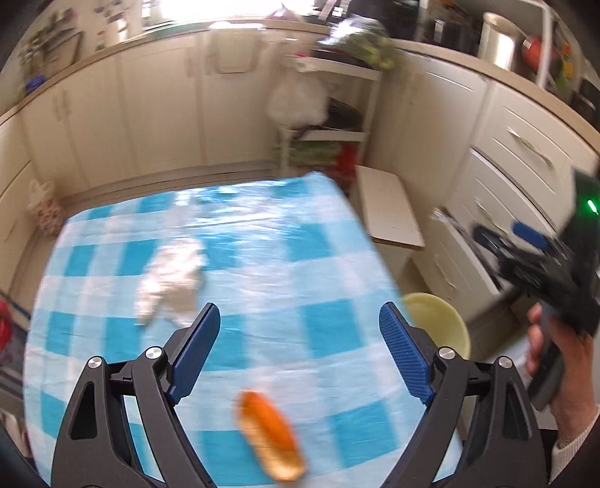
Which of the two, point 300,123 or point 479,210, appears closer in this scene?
point 479,210

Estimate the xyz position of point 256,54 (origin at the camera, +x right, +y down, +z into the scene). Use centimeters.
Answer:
(-15.7, -69.9, 63.5)

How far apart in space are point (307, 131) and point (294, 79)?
0.20 m

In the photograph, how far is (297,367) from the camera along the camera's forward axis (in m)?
0.18

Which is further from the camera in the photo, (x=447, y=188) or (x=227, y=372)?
(x=447, y=188)

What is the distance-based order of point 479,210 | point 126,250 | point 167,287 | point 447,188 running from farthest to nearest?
point 447,188 → point 479,210 → point 126,250 → point 167,287

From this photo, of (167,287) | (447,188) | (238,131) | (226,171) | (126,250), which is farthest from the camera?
(226,171)

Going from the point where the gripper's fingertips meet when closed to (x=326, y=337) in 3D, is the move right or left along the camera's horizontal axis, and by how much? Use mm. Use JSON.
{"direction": "right", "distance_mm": 27}

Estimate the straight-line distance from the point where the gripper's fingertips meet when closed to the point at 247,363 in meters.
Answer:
0.10

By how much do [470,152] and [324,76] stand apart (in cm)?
58.7

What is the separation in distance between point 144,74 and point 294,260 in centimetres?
101.6

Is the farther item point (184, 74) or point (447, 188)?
point (184, 74)

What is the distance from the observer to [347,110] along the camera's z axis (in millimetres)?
857

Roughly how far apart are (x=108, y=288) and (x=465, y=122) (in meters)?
0.84

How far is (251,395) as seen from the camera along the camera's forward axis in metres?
0.15

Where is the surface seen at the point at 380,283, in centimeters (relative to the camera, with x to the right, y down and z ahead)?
(9.4, 4.5, 25.2)

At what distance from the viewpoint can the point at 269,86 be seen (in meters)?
0.80

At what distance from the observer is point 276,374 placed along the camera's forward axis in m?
0.18

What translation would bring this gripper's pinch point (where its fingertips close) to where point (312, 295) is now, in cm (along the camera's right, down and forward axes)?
(1.5, 1.9, 10.6)

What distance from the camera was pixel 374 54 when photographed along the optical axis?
53.7cm

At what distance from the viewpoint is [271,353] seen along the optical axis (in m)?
0.19

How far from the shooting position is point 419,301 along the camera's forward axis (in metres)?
0.46

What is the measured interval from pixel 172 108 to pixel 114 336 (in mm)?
969

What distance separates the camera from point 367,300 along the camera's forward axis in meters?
0.24

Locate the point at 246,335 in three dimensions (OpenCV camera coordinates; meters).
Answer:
(-0.049, 0.085, 0.201)

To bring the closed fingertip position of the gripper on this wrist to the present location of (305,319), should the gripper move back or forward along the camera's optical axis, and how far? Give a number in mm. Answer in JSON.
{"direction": "forward", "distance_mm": 88}

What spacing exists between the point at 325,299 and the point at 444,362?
0.18m
